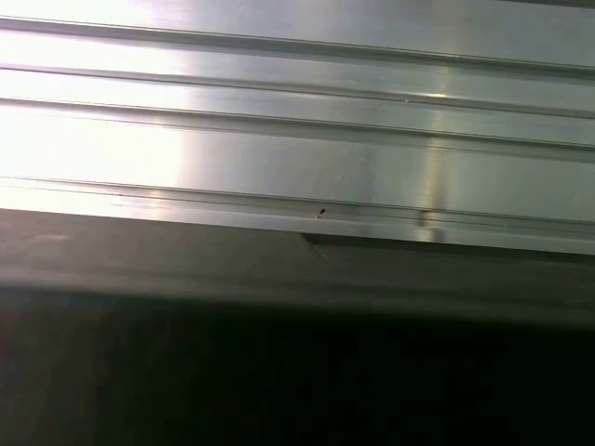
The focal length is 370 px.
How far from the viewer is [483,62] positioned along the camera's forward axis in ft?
0.60

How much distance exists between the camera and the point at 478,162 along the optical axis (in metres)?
0.19

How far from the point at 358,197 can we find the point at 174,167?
98 mm

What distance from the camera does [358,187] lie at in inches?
7.69

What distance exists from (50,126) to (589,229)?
0.29 m

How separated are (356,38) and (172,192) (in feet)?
0.40

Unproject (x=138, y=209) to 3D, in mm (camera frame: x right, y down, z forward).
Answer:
(-83, -10, 193)

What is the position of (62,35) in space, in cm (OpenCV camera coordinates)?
(-11.6, -9.6, 18.1)

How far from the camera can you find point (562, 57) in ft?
0.59

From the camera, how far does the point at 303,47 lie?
0.18 m

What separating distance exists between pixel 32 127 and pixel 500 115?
24.0cm

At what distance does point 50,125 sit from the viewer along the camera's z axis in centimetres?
18.6

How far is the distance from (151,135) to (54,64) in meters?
0.06

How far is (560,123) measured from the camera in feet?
0.61

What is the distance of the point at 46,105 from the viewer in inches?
7.34

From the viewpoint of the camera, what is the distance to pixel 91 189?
0.19m

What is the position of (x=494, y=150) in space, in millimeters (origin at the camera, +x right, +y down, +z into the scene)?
(104, -40, 192)

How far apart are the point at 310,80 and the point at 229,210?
79 millimetres
